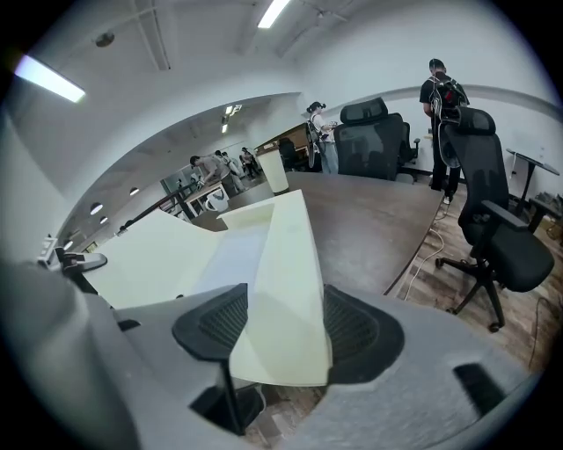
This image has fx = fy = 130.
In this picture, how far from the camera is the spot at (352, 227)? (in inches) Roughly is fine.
9 inches
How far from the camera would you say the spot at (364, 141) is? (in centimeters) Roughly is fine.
74 centimeters
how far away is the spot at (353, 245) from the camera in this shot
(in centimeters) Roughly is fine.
19 centimeters
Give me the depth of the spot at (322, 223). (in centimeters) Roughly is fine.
27 centimeters
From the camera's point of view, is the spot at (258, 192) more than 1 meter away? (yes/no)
No
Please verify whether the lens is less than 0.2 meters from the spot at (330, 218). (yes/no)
No
